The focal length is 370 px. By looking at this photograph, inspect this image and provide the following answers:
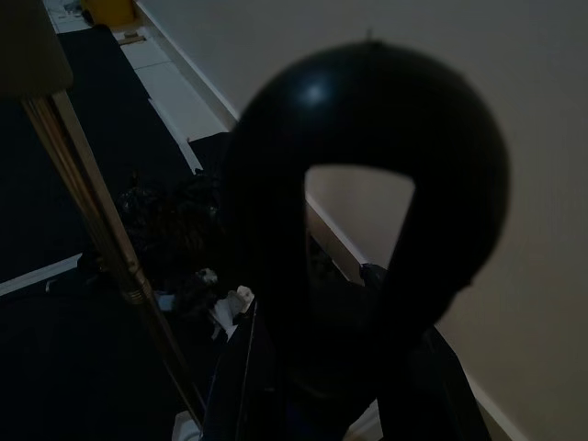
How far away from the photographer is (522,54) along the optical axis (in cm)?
33.6

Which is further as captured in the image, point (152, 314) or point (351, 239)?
point (351, 239)

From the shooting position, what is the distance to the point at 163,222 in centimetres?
80.4

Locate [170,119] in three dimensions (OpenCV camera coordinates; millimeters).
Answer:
(-376, -302, 1153)

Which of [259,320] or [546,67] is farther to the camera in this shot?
[546,67]

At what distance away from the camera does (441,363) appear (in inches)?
2.88

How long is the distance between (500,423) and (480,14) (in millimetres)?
561

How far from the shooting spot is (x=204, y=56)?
3.549 ft

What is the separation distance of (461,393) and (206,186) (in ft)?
2.593

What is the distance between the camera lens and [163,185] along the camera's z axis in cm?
98.0

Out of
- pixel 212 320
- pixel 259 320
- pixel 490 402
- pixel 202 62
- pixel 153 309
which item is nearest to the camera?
pixel 259 320

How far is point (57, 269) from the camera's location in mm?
820

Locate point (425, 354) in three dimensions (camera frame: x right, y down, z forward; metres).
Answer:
(0.027, 0.027, 0.074)

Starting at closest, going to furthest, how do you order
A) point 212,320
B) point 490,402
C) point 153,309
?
1. point 153,309
2. point 490,402
3. point 212,320

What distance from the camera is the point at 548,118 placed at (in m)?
0.339

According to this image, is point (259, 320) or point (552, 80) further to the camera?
point (552, 80)

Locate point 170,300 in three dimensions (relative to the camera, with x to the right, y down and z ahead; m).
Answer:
(-0.248, 0.173, 0.762)

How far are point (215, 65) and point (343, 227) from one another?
61.1 cm

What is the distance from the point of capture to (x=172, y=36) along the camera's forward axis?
4.239ft

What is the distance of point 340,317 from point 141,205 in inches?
32.36

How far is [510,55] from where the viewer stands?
34.6 cm

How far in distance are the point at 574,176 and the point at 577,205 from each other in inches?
1.11

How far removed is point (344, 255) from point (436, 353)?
712mm
